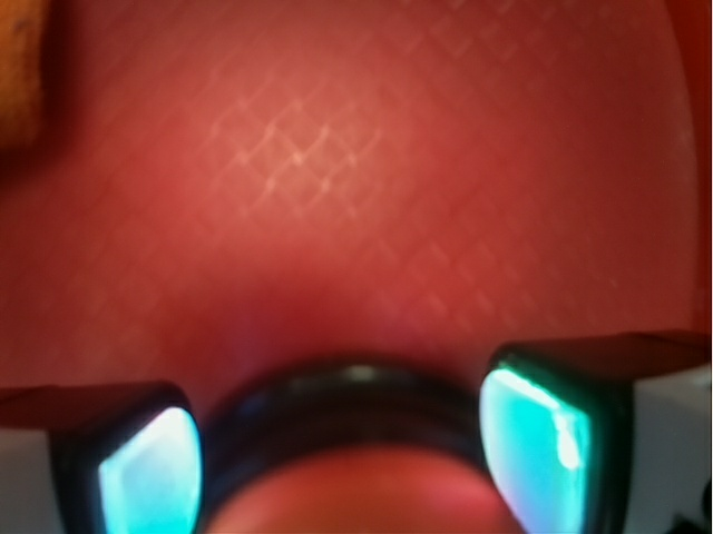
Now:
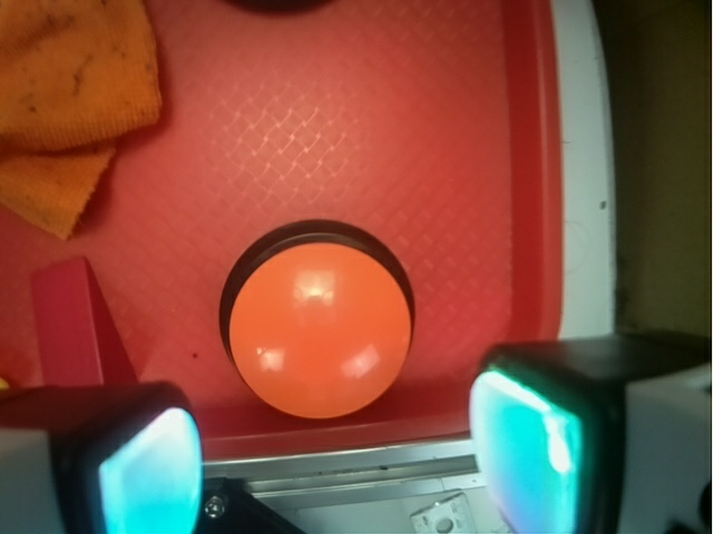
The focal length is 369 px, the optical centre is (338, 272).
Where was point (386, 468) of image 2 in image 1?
out of view
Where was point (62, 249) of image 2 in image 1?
out of view
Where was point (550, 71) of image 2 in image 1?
out of view
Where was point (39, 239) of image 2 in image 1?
out of view
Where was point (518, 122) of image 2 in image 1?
[699, 174]
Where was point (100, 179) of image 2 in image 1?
out of view
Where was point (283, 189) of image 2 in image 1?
[294, 274]
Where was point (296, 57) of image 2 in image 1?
[333, 24]
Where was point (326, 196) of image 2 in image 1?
[376, 290]
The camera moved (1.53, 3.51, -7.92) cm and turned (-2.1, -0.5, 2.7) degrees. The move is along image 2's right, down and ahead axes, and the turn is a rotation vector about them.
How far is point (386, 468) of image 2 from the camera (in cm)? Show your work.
In image 1: out of view, so can't triangulate
Depth: about 17.6 cm
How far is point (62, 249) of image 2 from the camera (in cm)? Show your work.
In image 1: out of view, so can't triangulate
Depth: about 16.0 cm
